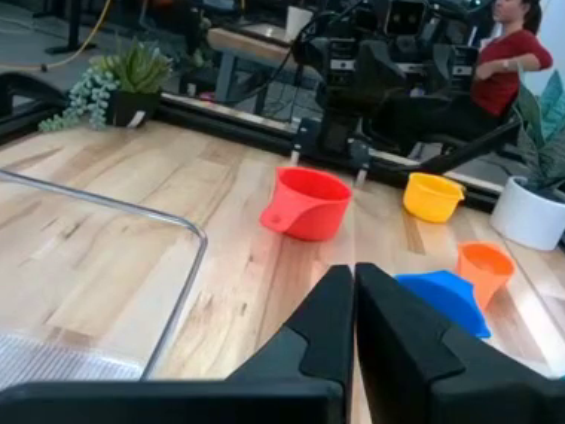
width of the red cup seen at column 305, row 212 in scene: 78 mm
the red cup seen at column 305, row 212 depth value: 501 mm
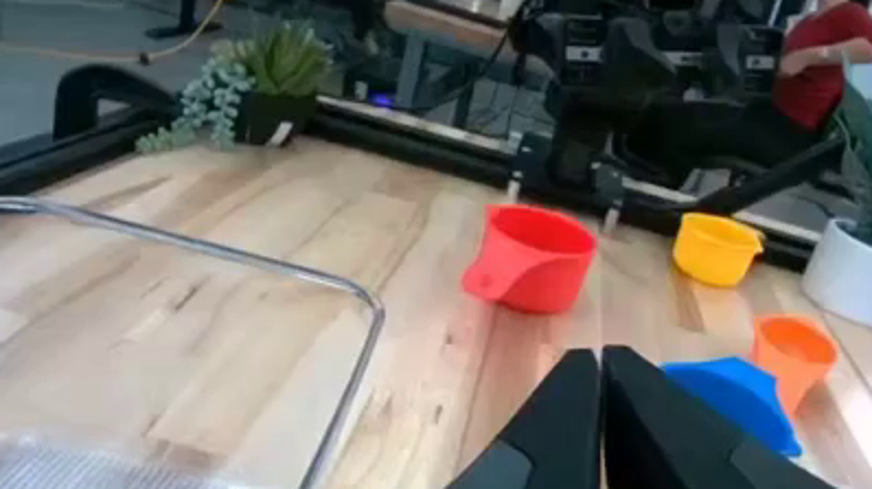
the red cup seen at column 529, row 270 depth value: 501 mm
